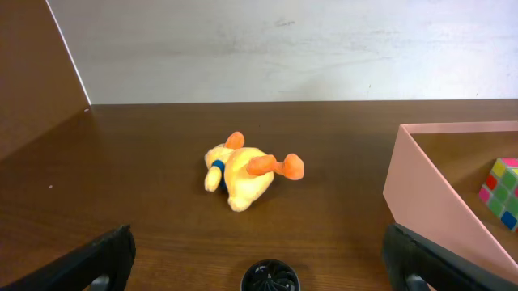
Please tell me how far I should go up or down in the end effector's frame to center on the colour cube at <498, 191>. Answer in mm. The gripper should go 102 mm down.
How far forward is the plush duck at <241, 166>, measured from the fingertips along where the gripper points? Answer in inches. 8.0 in from the fingertips.
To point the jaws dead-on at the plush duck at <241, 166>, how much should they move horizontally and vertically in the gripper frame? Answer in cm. It's 2.2 cm left and 9.0 cm down.
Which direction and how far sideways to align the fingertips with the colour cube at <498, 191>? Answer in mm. Something like 269 mm right.
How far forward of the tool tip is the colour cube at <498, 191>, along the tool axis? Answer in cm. 17.1 cm ahead.
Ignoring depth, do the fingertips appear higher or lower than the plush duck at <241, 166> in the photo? In the photo, the fingertips appear lower than the plush duck at <241, 166>.
